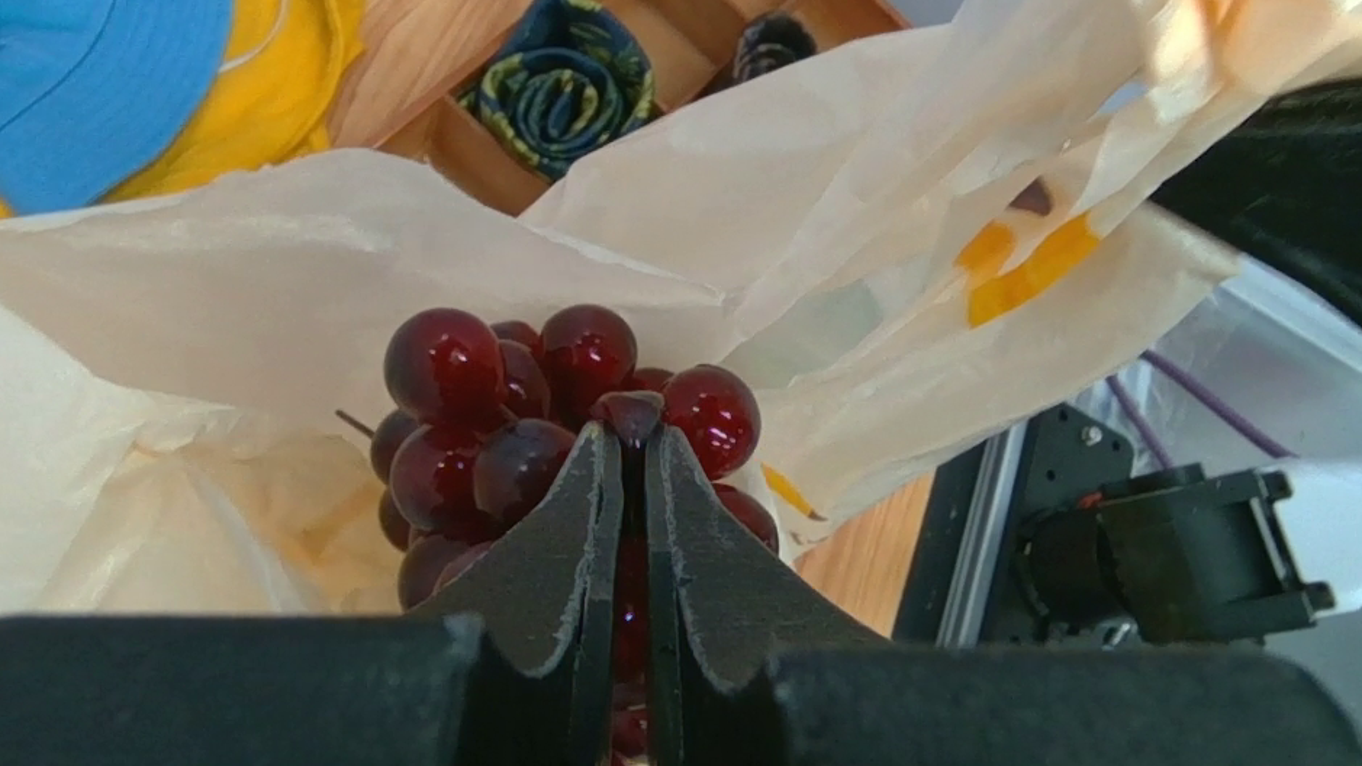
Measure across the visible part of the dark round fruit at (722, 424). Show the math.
True size ≈ 1.8 cm
Opposite edges: (682, 371), (748, 459)
Size in pixels = √((748 − 682)² + (459 − 371)²) = 110 px
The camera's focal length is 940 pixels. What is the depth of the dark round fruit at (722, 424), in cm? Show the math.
Distance from the camera = focal length × true size ÷ size in pixels = 940 × 1.8 ÷ 110 = 15.4 cm
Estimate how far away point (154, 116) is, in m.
0.431
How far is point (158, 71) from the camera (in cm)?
44.0
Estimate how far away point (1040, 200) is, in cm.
13.2
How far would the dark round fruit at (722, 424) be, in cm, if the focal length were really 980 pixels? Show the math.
Distance from the camera = focal length × true size ÷ size in pixels = 980 × 1.8 ÷ 110 = 16.0 cm
